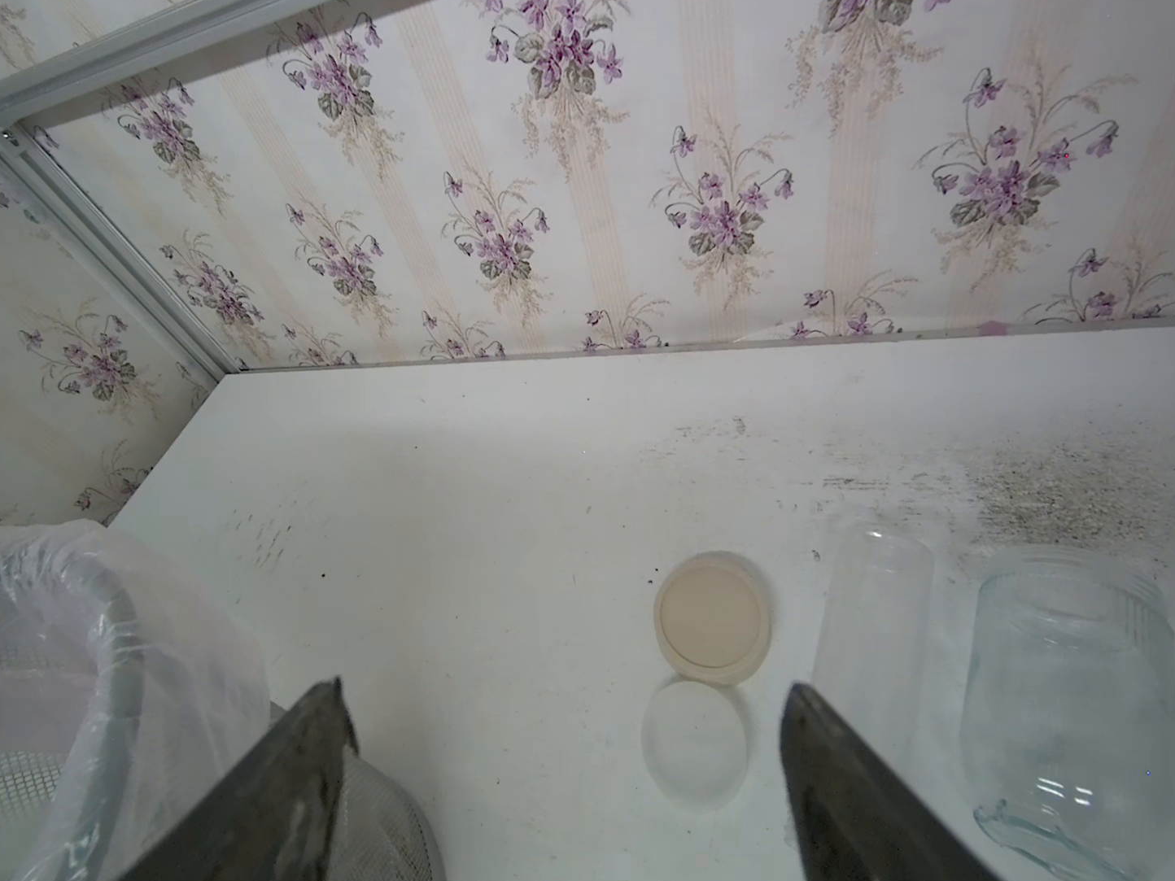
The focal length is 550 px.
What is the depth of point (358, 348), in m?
0.774
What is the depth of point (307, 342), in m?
0.790
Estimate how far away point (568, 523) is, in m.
0.491
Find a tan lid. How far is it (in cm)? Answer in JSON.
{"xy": [712, 613], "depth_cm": 39.9}
